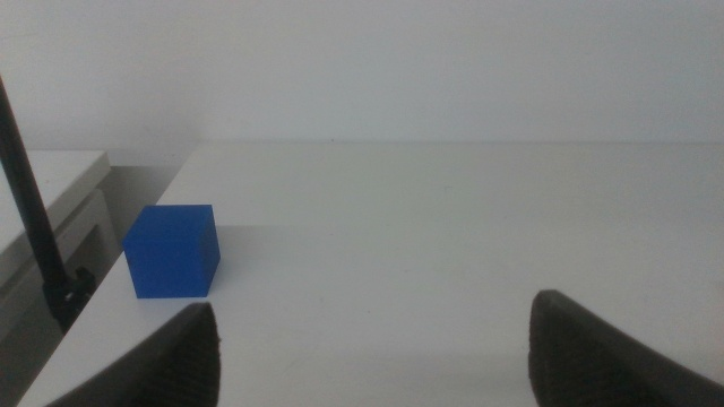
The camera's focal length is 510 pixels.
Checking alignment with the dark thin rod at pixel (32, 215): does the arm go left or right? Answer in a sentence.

To grasp the dark thin rod at pixel (32, 215), the jaws have to slide left.

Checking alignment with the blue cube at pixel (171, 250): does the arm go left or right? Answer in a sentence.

To grasp the blue cube at pixel (171, 250), the jaws have to slide left.

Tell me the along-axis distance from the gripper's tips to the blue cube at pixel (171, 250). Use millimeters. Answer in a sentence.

In the gripper's forward direction, the gap from the tips to the blue cube at pixel (171, 250) measures 228 millimeters.

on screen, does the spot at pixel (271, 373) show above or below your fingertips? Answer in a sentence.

The spot at pixel (271, 373) appears below the fingertips in the picture.

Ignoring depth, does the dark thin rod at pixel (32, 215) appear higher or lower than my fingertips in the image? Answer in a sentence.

In the image, the dark thin rod at pixel (32, 215) appears higher than the fingertips.

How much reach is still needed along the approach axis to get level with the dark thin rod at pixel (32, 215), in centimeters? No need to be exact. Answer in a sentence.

The approach depth from the fingertips to the dark thin rod at pixel (32, 215) is about 31 centimeters.

